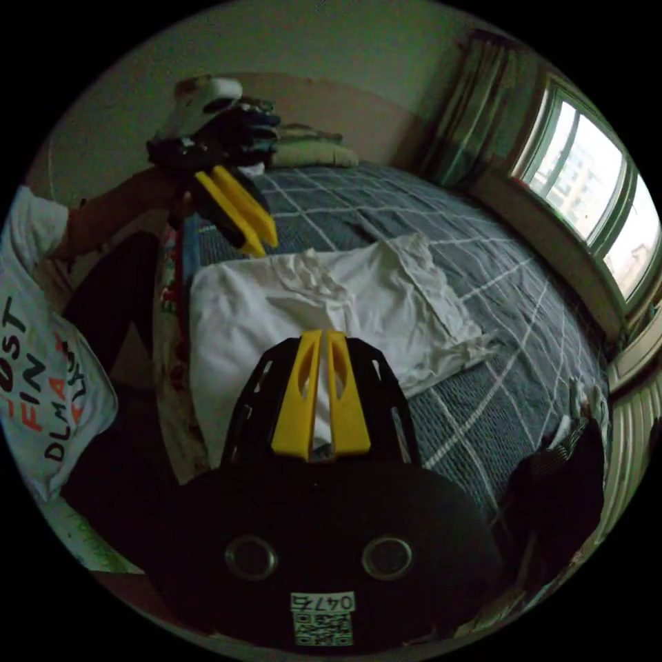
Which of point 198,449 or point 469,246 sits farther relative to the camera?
point 469,246

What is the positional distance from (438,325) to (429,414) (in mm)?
153

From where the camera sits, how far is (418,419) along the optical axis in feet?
0.794

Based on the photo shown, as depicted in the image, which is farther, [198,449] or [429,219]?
[429,219]

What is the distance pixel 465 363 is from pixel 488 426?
12.1 centimetres

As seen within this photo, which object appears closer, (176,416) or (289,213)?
(176,416)

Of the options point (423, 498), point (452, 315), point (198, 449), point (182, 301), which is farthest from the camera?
point (452, 315)

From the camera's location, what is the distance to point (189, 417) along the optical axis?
194mm

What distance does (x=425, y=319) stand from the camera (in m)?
0.317

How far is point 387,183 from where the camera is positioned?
81.1cm

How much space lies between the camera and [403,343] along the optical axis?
28.7 centimetres

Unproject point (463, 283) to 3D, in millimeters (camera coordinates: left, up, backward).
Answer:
(-344, 143, -437)

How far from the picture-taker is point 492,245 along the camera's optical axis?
0.695m

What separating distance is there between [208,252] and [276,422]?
15.23 inches

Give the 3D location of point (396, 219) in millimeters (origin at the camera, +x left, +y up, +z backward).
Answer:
(-202, 377, -539)

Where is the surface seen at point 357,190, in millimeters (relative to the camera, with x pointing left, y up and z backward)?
(-93, 571, -630)

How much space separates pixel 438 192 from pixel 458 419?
4.866 feet

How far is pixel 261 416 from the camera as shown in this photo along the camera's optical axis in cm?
6.9

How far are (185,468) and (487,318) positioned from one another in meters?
0.641

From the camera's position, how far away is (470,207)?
1043 mm

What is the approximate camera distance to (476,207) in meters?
1.115

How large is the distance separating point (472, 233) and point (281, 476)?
1063mm

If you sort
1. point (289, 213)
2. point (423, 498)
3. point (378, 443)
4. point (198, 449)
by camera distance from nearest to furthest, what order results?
point (423, 498) < point (378, 443) < point (198, 449) < point (289, 213)
